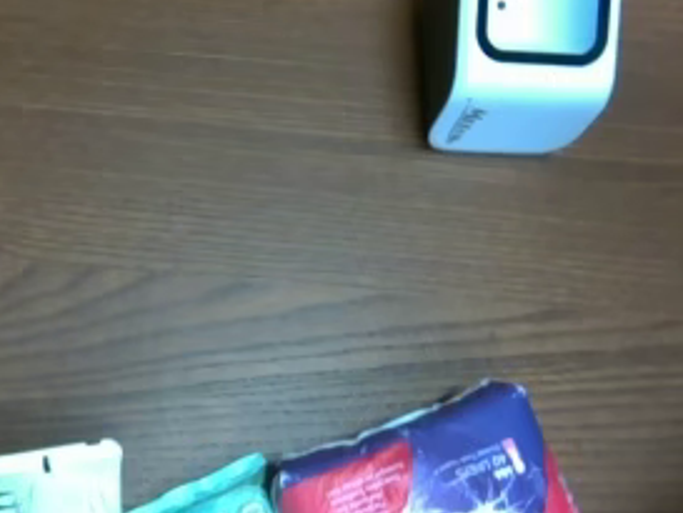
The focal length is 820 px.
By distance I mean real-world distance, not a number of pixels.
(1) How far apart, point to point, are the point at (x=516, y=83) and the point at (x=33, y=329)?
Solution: ~28 centimeters.
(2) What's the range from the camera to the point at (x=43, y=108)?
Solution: ~44 centimeters.
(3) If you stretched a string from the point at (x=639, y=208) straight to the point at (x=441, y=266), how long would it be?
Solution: ~13 centimeters.
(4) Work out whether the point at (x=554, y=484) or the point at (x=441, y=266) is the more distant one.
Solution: The point at (x=441, y=266).
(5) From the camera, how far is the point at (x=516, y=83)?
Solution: ~46 centimeters.
